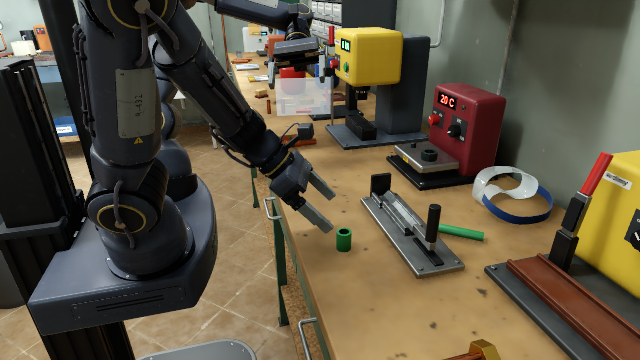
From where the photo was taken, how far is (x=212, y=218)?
0.88 metres

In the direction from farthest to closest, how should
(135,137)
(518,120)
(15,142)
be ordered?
(518,120) > (15,142) > (135,137)

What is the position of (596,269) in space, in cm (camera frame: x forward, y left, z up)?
(69.6, -49.9, -16.1)

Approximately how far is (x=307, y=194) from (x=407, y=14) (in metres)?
0.98

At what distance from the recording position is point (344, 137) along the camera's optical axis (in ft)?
4.42

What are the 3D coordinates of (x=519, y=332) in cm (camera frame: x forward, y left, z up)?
(59.3, -30.7, -23.4)

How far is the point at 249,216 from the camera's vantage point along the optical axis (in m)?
2.63

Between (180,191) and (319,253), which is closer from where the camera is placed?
(319,253)

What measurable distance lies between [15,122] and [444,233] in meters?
0.84

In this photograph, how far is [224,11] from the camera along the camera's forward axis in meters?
0.98

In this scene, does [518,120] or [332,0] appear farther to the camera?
[332,0]

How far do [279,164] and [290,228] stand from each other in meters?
0.22

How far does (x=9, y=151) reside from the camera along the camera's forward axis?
68.6 centimetres

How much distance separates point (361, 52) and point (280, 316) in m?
1.20

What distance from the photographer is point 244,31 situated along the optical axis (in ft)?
12.10

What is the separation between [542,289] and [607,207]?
0.18 meters

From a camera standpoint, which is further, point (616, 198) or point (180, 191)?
point (180, 191)

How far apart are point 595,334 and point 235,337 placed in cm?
147.1

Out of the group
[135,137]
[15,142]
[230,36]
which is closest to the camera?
[135,137]

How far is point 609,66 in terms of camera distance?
0.79 m

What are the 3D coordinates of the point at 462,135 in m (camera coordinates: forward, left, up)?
(1.013, -0.374, 0.117)

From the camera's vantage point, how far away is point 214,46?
12.772 feet

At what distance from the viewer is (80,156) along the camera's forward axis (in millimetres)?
3631
